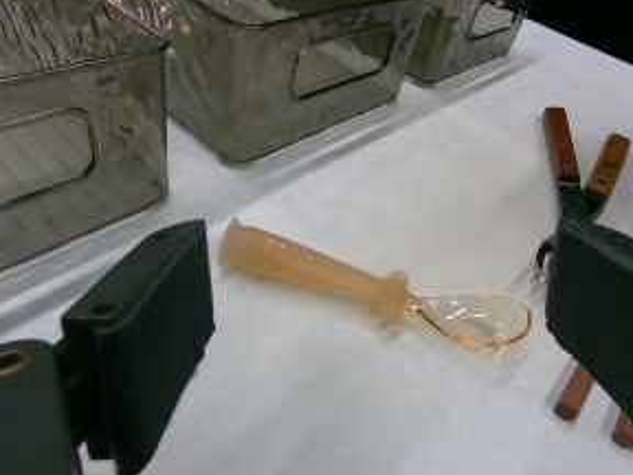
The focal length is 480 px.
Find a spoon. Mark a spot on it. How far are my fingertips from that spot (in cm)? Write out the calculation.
Where the fingertips would meet: pixel (383, 245), depth: about 11.4 cm
Spoon: pixel (484, 319), depth: about 20.7 cm
Ahead = object depth - fingertip depth = 20.7 - 11.4 = 9.3 cm
Right of the fingertips: about 5.2 cm
Down from the fingertips: about 3.9 cm
Total distance = sqrt(ahead^2 + right^2 + down^2) = sqrt(9.3^2 + 5.2^2 + 3.9^2) = 11.3 cm
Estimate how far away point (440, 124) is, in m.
0.329
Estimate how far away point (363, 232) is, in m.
0.234
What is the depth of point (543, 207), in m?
0.279
